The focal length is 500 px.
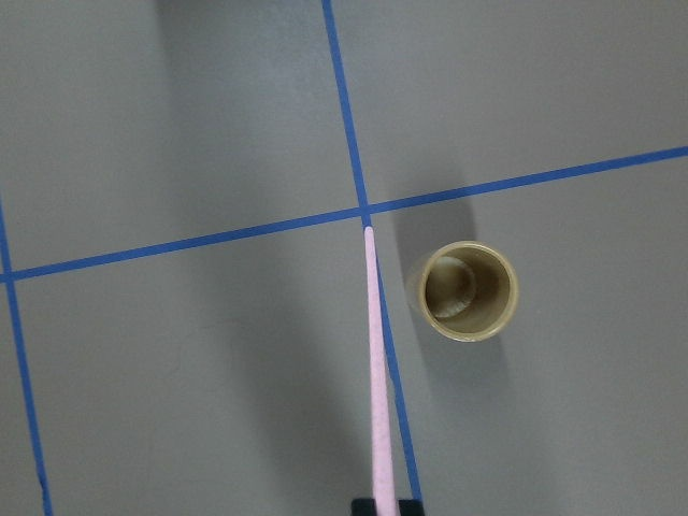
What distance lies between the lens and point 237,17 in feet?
1.765

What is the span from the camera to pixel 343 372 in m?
0.531

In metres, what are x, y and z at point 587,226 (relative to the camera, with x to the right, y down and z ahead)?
(0.254, -0.032, 0.522)

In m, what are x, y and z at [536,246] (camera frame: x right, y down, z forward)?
(0.202, -0.010, 0.524)

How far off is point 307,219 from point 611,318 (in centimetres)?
33.5

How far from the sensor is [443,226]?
52.8 centimetres

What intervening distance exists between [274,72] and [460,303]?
317 mm

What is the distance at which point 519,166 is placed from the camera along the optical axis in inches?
20.66

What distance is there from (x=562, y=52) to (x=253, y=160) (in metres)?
0.348

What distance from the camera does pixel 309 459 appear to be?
0.531 m

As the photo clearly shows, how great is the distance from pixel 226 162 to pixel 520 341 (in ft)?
1.204

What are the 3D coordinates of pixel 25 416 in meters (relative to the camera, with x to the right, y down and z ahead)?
(-0.351, 0.176, 0.543)

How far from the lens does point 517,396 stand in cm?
52.4

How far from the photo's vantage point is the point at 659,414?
0.518 meters

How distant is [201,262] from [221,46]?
23.5cm

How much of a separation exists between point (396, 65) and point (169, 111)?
25.0 cm

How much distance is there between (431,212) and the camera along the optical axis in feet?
1.734

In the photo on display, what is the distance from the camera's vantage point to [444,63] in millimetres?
529
